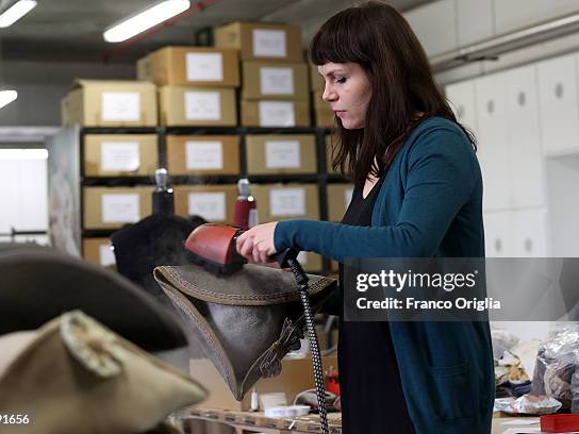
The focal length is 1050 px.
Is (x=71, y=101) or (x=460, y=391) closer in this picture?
(x=460, y=391)

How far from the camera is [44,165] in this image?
12793mm

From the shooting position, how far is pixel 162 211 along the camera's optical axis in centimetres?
319

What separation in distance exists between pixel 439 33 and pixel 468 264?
20.6 ft

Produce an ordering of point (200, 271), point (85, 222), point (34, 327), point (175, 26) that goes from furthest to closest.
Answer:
point (175, 26), point (85, 222), point (200, 271), point (34, 327)

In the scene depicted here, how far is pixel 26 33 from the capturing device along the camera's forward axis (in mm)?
9186

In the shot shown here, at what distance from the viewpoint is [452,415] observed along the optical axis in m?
1.55

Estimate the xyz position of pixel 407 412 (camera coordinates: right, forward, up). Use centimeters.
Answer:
(18, 158, -29)

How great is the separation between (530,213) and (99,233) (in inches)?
113

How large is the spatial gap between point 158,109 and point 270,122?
83 cm

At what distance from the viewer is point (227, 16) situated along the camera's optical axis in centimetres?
886

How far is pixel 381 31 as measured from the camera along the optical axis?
1.62 meters

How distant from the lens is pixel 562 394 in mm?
2434

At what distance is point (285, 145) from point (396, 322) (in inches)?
240

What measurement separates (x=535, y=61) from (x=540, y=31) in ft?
1.61

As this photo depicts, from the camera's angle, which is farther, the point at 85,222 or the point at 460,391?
the point at 85,222

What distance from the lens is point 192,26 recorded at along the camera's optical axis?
30.2ft

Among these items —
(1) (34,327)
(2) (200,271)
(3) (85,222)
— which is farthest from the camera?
(3) (85,222)

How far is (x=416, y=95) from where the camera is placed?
1.65 metres

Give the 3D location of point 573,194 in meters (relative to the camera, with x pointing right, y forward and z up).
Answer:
(1.71, 6.32, 0.14)

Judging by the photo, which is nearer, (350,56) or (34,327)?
(34,327)

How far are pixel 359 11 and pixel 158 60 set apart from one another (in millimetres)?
5965

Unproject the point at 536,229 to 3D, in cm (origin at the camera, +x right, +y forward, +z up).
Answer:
(150, 635, -7)
